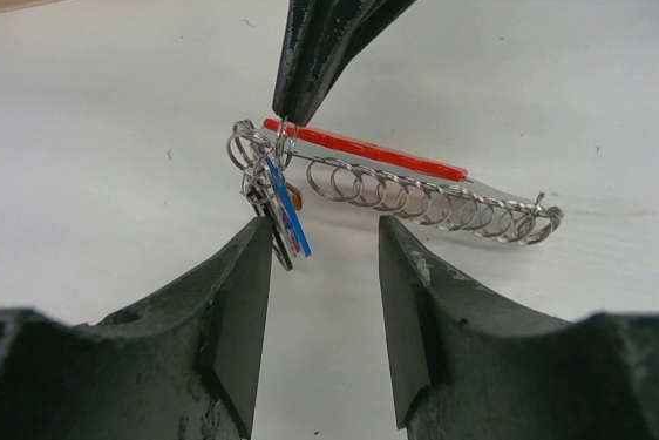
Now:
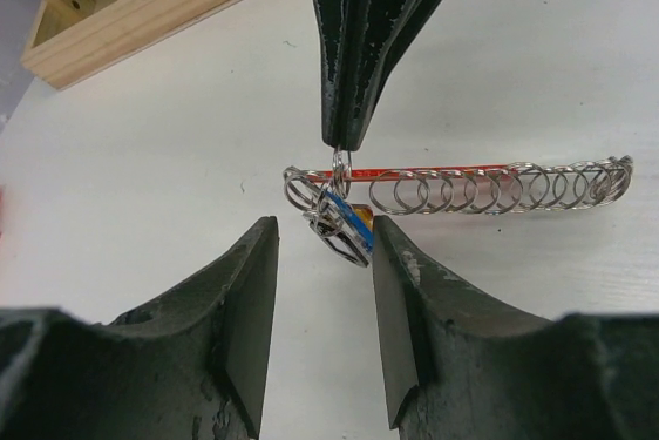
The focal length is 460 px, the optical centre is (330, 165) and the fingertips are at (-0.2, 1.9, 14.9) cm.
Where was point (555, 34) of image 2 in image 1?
[505, 68]
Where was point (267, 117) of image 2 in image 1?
[210, 90]
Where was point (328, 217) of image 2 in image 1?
[260, 182]
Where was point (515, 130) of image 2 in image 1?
[455, 148]
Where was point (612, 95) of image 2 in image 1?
[548, 133]
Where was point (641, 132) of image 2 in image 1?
[569, 171]
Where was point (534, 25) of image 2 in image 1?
[487, 56]
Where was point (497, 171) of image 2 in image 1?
[432, 187]
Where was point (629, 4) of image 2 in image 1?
[573, 55]
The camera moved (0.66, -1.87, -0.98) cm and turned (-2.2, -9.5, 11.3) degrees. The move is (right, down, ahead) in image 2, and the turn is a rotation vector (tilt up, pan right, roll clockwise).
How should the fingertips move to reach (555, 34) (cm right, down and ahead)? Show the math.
In image 1: (505, 68)
Lens distortion: small
Corrected for the turn = (505, 68) rotated by (2.2, 9.5, -11.3) degrees = (574, -2)
Parallax in y = -2 - 34 = -36 px
Pixels from centre = -2 - 165 = -167 px
Depth = (focal length * move down - pixels from centre * move ahead) / parallax = (460 * (-1.87) - (-167) * (-0.98)) / (-36) = (-860.2 - 163.66) / (-36) = -1023.86 / (-36) = 28.4 cm
Right of the camera ~ 14.0 cm
Down from the camera ~ -8.2 cm
From the fingertips = (right, down, depth) - fingertips = (14.0, -8.2, 28.4) - (-0.2, 1.9, 14.9) = (14.2, -10.1, 13.5) cm
Between the fingers? no
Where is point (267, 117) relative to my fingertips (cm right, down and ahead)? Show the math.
In image 1: (210, 90)
Lens distortion: small
Corrected for the turn = (210, 90) rotated by (2.2, 9.5, -11.3) degrees = (274, 91)
Parallax in y = 91 - 117 = -26 px
Pixels from centre = 91 - 165 = -74 px
Depth = (focal length * move down - pixels from centre * move ahead) / parallax = (460 * (-1.87) - (-74) * (-0.98)) / (-26) = (-860.2 - 72.52) / (-26) = -932.72 / (-26) = 35.9 cm
Right of the camera = (x - centre x) * depth / focal length = (267 - 330) * 35.9 / 460 = -4.9 cm
Down from the camera = (y - centre y) * depth / focal length = (117 - 165) * 35.9 / 460 = -3.7 cm
From the fingertips = (right, down, depth) - fingertips = (-4.9, -3.7, 35.9) - (-0.2, 1.9, 14.9) = (-4.7, -5.6, 21.0) cm
Between the fingers? no
